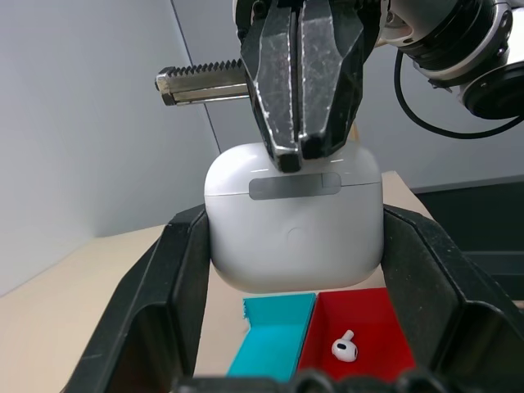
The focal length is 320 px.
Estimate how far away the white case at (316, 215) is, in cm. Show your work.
Physical size ≈ 4.8 cm
Opposite edges: (209, 220), (382, 213)
Size in pixels = √((382 − 209)² + (220 − 213)²) = 173 px
Depth = focal length × physical size ÷ size in pixels = 320 × 4.8 ÷ 173 = 8.9 cm
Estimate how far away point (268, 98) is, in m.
0.070
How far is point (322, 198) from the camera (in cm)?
8.5
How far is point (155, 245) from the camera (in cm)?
7.5
